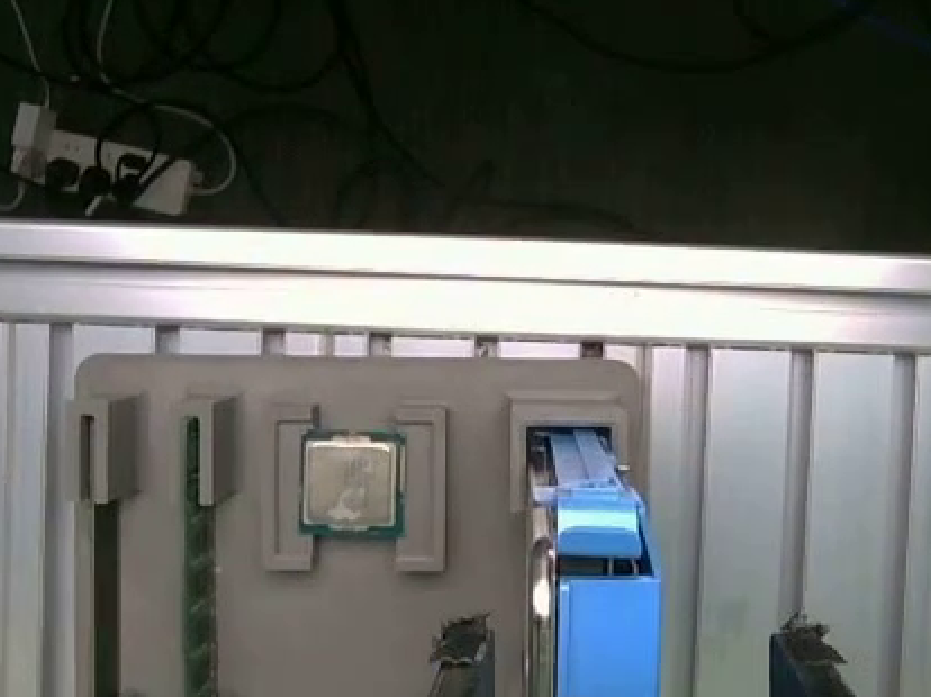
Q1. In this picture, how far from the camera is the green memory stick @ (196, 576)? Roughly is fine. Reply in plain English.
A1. Relative to the camera, the green memory stick @ (196, 576) sits at a depth of 12 inches.

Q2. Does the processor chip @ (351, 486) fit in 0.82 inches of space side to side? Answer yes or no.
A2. no

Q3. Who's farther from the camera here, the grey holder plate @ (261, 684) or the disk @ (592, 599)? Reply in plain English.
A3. Depth comparison of the grey holder plate @ (261, 684) and the disk @ (592, 599): the farther is the grey holder plate.

